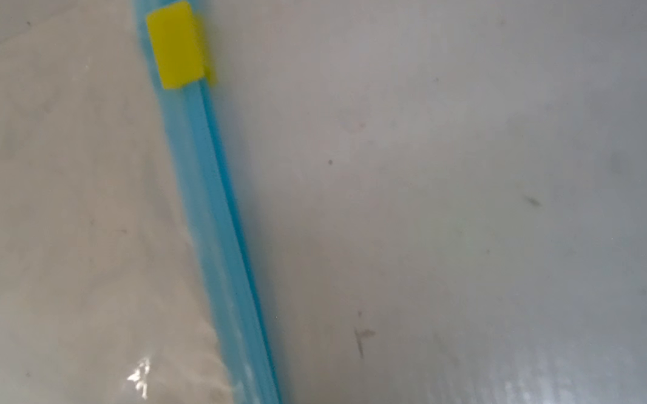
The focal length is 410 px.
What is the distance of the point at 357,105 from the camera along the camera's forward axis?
0.09 meters

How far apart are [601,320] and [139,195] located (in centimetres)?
10.0

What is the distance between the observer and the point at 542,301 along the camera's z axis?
81 millimetres

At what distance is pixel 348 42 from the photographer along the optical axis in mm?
84

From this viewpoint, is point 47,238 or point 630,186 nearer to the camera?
point 630,186

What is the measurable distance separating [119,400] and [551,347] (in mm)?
103

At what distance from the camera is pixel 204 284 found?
93 millimetres

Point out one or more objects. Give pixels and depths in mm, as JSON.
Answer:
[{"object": "white table", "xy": [592, 202], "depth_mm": 79}, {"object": "light-blue zipper", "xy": [219, 241], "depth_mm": 90}]

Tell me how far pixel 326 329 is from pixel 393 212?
1.13 inches

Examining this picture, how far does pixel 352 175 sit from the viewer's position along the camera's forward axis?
8.6 cm

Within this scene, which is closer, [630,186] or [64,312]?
[630,186]

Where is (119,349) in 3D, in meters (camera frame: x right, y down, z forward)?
(-0.053, 0.036, 0.098)

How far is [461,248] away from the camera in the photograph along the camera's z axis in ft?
0.27

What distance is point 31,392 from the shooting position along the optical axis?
103mm

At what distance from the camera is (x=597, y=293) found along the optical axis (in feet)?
0.26

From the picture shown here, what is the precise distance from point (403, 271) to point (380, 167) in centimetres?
2.1

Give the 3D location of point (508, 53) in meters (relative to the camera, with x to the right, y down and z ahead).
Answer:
(0.033, -0.024, 0.080)
